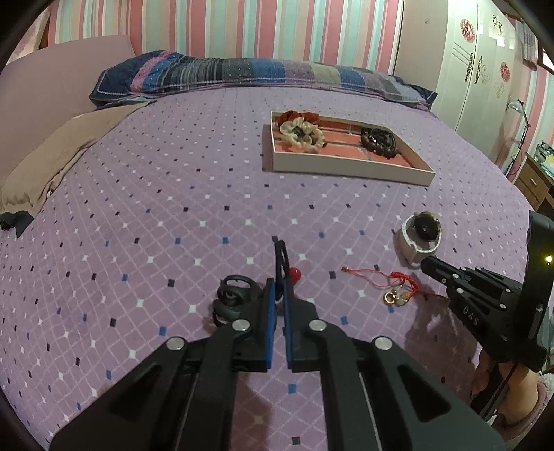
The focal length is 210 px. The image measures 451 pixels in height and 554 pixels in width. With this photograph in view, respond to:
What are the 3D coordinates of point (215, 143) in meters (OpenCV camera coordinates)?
(-0.125, -0.171, 0.399)

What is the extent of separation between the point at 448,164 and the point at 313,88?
2.566ft

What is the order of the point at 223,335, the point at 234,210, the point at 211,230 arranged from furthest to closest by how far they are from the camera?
the point at 234,210, the point at 211,230, the point at 223,335

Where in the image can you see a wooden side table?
[535, 180]

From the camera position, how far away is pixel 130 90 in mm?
768

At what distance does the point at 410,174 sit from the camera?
1.101 feet

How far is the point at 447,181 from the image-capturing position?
38.9 cm

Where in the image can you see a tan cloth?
(55, 156)

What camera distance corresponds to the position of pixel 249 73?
864 mm

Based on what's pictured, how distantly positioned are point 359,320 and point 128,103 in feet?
3.69

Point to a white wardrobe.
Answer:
[485,69]

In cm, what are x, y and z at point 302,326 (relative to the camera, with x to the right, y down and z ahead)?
(0.9, 3.8, 7.5)

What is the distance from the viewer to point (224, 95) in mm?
742

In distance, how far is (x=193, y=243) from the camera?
217 millimetres

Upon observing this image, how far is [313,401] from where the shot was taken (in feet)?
0.41

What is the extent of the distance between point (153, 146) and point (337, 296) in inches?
18.07

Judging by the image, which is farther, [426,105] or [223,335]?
[426,105]

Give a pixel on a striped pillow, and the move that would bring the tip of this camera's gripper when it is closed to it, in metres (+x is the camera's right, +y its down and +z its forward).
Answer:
(260, 73), offset (-0.086, -0.812, 0.741)

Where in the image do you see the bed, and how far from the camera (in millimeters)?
[368,313], 176 millimeters

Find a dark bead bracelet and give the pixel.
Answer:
(379, 141)

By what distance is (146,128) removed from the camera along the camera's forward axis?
18.63 inches

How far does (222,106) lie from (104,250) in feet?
1.93

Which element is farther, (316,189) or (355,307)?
(316,189)
